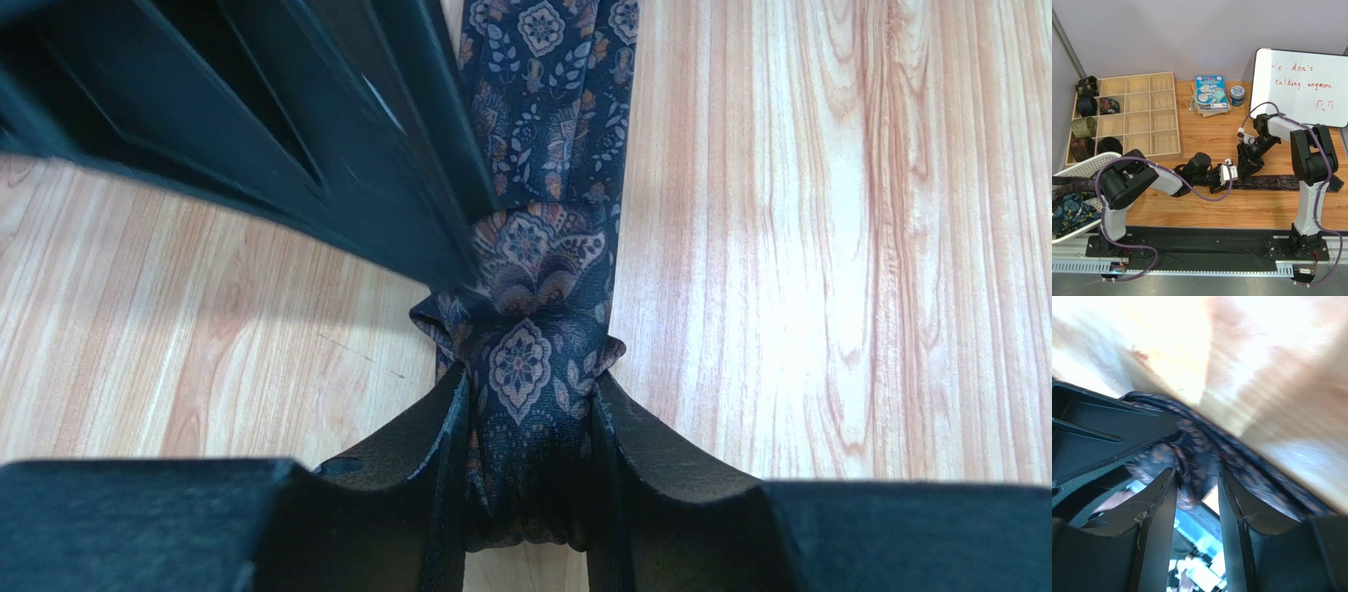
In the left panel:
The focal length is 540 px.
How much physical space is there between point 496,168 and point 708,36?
0.283 feet

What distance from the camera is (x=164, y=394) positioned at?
16.5 cm

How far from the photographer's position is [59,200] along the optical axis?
0.19 metres

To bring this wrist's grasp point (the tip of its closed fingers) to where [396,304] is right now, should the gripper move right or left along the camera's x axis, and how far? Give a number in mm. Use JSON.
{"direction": "left", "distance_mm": 42}

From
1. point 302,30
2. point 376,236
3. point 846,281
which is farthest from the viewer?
point 846,281

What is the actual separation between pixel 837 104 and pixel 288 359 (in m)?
0.19

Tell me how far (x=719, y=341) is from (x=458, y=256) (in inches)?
3.16

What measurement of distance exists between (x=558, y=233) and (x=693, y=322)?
0.05 meters

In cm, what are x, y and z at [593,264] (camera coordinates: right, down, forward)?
(1.6, -0.9, 13.7)

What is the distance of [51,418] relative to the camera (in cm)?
16.7

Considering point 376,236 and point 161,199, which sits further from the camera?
point 161,199

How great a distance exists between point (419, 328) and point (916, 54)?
179 mm

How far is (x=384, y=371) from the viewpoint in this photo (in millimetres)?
160

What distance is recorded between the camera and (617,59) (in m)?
0.16

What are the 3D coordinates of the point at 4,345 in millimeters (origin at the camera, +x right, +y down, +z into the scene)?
(-175, 14, 175)

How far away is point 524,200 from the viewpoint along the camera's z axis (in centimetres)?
15.4

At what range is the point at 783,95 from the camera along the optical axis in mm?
169

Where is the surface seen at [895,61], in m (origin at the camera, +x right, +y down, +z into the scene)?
(0.115, -0.076, 0.168)

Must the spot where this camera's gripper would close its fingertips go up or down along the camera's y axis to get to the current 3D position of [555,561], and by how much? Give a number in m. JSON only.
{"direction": "down", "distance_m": 0.051}

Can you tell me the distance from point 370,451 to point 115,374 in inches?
5.43

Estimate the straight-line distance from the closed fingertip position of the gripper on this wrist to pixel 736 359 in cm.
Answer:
5.8

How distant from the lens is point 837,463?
0.14 m

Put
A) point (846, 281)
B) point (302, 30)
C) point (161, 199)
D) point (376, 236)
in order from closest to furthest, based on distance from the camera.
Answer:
1. point (302, 30)
2. point (376, 236)
3. point (846, 281)
4. point (161, 199)

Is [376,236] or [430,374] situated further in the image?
[430,374]

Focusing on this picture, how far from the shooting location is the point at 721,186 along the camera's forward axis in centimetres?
16.3

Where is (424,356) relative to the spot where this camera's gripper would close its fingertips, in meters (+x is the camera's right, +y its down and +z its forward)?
(-0.032, -0.002, 0.010)

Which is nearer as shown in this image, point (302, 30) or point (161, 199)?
point (302, 30)
